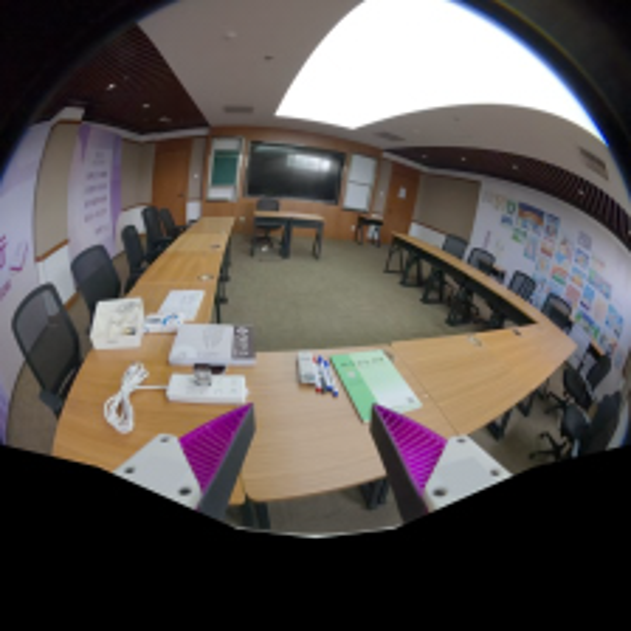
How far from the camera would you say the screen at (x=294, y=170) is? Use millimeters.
About 4965 mm.
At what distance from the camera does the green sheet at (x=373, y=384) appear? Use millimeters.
About 736 mm.
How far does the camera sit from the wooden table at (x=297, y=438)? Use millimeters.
About 544 mm.
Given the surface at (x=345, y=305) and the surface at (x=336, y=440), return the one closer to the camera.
The surface at (x=336, y=440).
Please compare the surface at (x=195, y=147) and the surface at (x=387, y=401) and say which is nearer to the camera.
The surface at (x=387, y=401).
